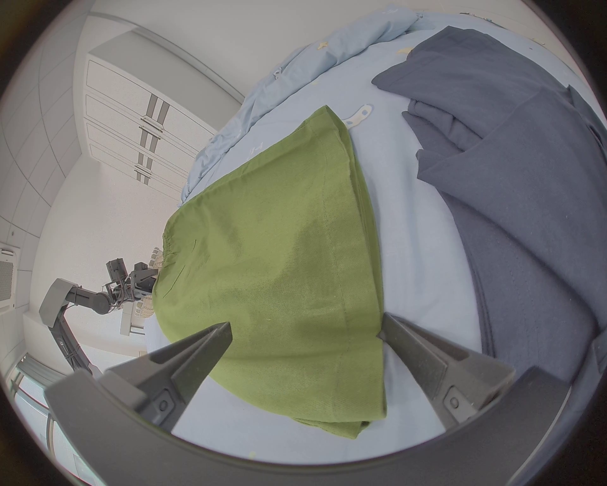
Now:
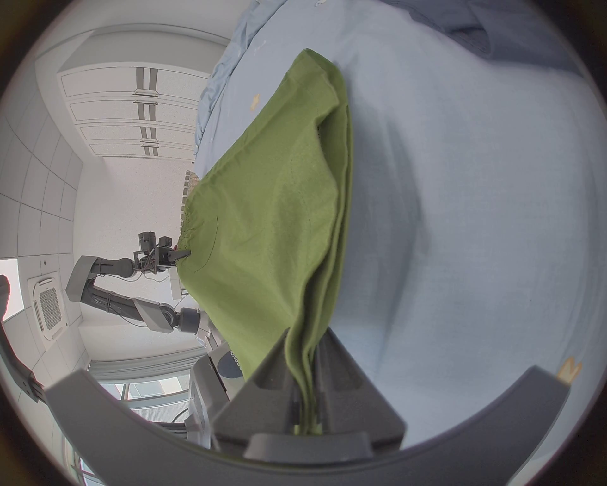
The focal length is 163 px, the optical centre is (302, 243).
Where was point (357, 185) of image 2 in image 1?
moved
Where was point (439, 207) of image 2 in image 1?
moved
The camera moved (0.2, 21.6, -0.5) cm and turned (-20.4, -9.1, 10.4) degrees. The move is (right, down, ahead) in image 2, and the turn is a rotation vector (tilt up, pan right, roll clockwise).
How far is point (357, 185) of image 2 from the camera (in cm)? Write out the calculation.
In image 1: it moved, so can't triangulate
Estimated depth ≈ 10.4 cm
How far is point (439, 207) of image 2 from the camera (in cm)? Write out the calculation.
In image 1: it moved, so can't triangulate
Estimated depth ≈ 6.7 cm
